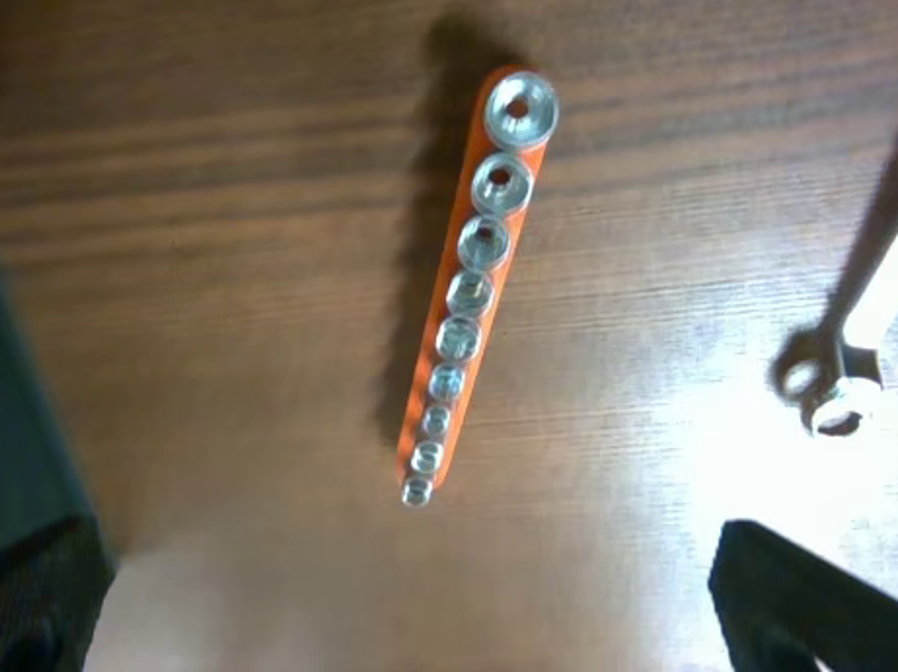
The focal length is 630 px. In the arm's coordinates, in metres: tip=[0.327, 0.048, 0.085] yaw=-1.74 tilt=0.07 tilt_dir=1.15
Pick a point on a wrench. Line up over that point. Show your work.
Wrench: pixel (844, 406)
Spot straight below the gripper: (430, 322)
Offset right in the picture ≈ 0.118 m
Offset up in the picture ≈ -0.024 m
Picture right, in the arm's axes = (cos(yaw), sin(yaw)) = (cos(-1.74), sin(-1.74)) = (-0.168, -0.986)
Picture up, in the arm's axes = (-sin(yaw), cos(yaw)) = (0.986, -0.168)
Move = offset right · picture right + offset up · picture up = 0.118 · (-0.168, -0.986) + (-0.024) · (0.986, -0.168) = (-0.043, -0.112) m
New position = tip + move = (0.327, 0.048) + (-0.043, -0.112) = (0.284, -0.064) m
Distance to move = √((-0.043)² + (-0.112)²) = 0.120 m
Already lined up (within 0.02 m)? 0.120 ≥ 0.02, so no
